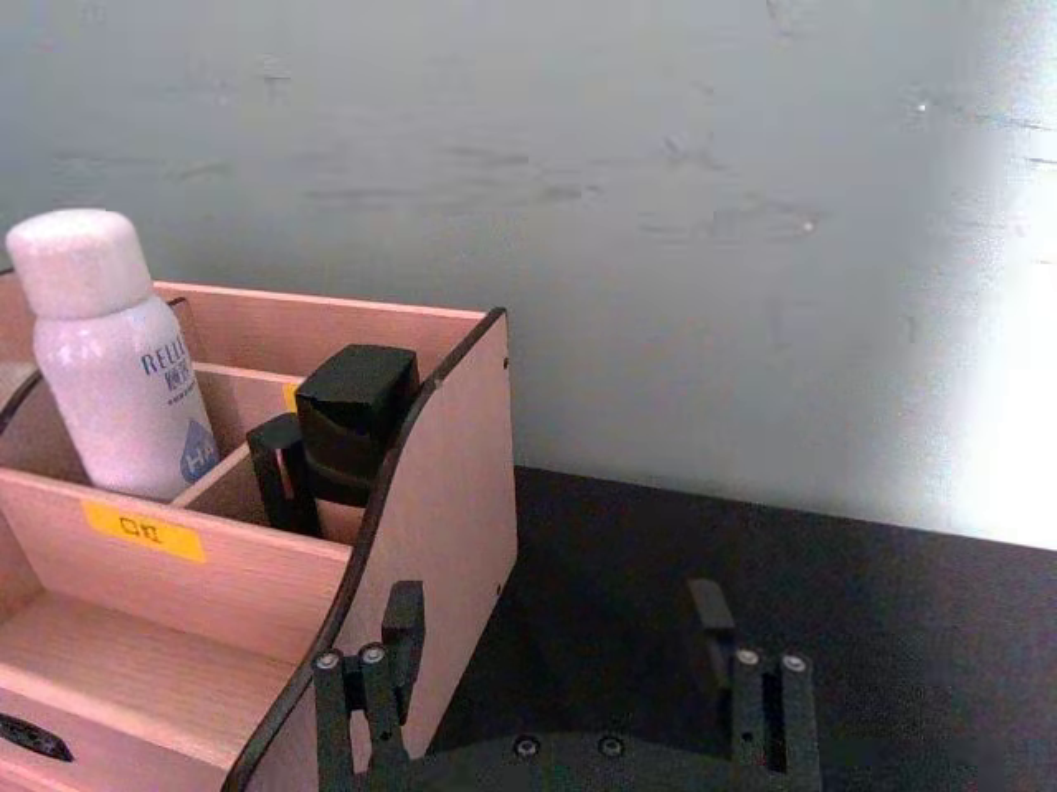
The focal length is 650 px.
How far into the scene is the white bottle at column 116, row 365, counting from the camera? Around 21.0 centimetres
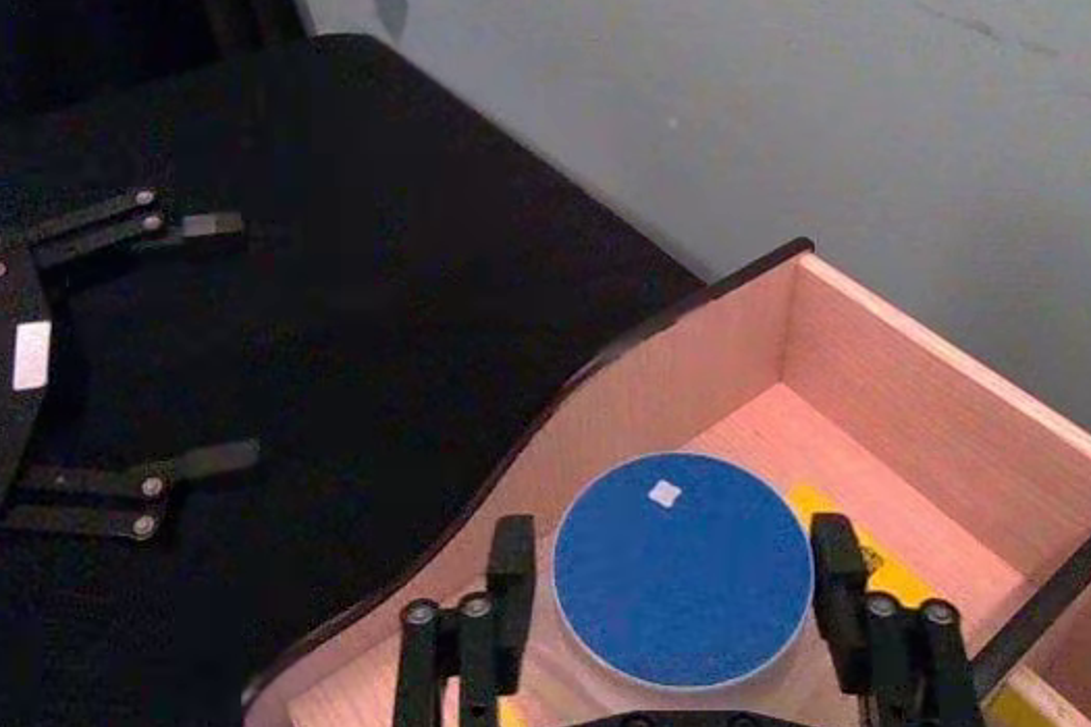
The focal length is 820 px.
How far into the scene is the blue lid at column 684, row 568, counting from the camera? Around 14.3 centimetres
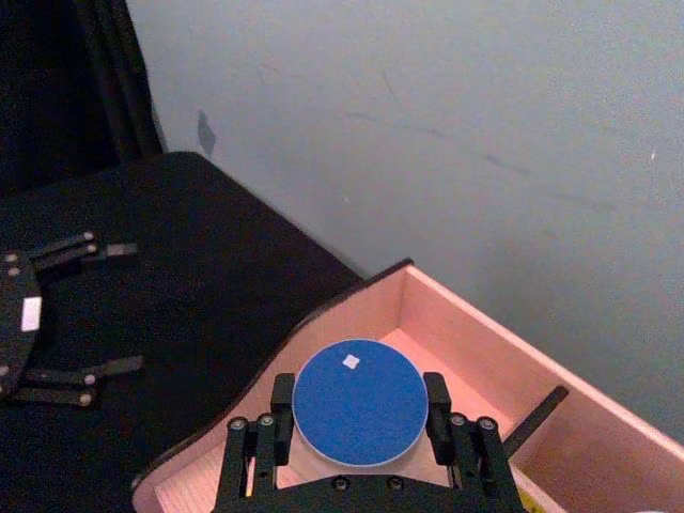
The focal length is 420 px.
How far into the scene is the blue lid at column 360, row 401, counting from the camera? Around 14.2 centimetres
